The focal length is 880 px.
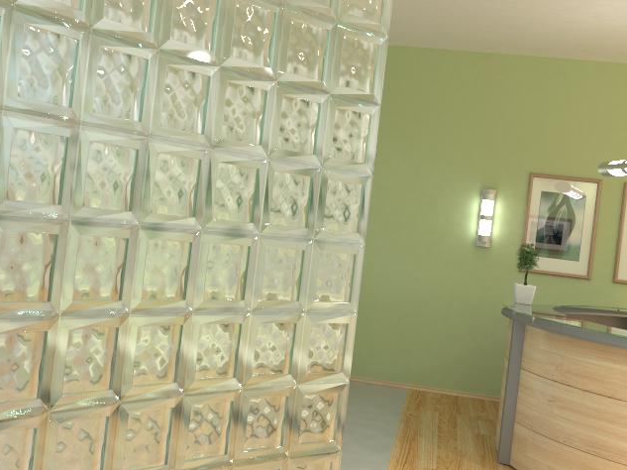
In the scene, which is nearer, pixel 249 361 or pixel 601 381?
pixel 249 361

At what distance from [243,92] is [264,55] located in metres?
0.12

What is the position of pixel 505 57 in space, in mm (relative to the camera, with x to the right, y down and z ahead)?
(1943, -1799, 8904)

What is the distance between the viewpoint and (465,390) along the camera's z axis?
898cm

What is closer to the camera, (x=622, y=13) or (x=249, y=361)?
(x=249, y=361)

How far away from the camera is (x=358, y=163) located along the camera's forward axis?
8.17ft

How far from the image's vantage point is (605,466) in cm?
562

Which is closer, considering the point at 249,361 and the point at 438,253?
the point at 249,361

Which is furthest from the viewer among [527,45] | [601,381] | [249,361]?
[527,45]

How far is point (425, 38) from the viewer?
8.57 m

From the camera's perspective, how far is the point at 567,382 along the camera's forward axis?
592 cm

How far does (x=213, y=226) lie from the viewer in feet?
7.06

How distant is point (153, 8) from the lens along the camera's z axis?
1.94 meters

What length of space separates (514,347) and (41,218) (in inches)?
206

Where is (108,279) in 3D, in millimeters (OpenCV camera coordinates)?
(-450, 97, 1920)

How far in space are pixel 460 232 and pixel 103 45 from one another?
741cm

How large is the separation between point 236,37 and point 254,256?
0.55 metres

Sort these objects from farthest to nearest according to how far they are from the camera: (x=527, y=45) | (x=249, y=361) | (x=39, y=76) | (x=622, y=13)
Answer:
1. (x=527, y=45)
2. (x=622, y=13)
3. (x=249, y=361)
4. (x=39, y=76)

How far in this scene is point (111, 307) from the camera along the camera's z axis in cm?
193

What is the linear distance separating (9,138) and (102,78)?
0.89ft

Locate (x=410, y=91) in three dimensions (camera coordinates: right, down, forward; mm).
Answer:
(999, -1476, 9053)

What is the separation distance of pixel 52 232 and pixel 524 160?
762 cm

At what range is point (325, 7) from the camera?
7.73ft
